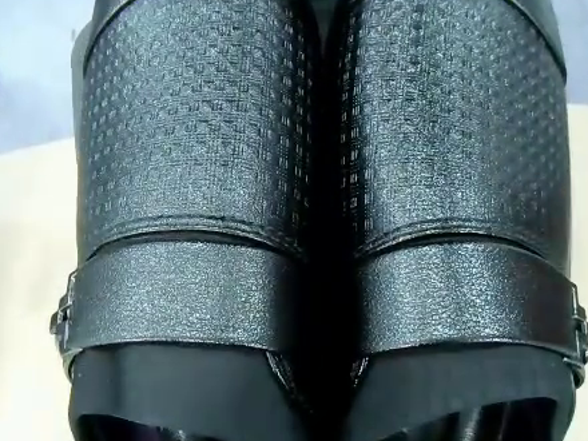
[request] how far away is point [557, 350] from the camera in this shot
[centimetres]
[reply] About 9.5 cm
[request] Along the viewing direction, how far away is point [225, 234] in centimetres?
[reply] About 10.4 cm
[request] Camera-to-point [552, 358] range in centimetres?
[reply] About 9.4 cm
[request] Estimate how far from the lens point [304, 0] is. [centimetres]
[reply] About 12.7 cm
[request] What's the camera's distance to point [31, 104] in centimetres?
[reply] About 131.9 cm
